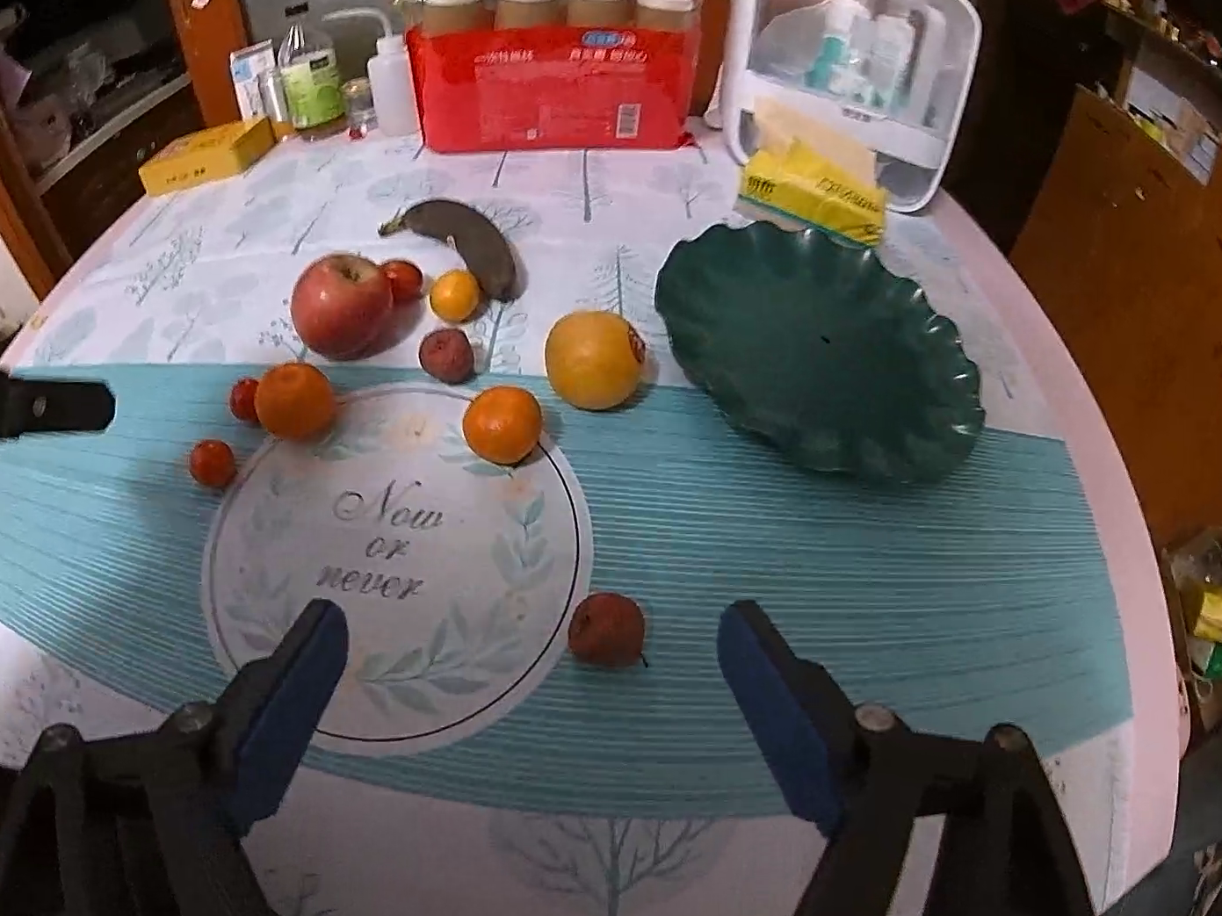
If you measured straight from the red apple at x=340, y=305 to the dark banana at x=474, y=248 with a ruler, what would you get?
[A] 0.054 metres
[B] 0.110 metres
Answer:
B
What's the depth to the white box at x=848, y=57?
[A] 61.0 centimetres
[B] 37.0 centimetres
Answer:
B
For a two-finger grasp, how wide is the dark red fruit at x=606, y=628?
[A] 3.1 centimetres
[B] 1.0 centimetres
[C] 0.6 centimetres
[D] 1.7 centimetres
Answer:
A
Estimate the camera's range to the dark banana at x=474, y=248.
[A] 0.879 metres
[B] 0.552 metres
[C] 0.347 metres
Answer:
C
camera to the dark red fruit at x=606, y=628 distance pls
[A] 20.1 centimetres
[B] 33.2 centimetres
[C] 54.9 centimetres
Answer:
A
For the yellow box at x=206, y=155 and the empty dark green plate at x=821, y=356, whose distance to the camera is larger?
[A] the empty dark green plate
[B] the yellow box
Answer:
B
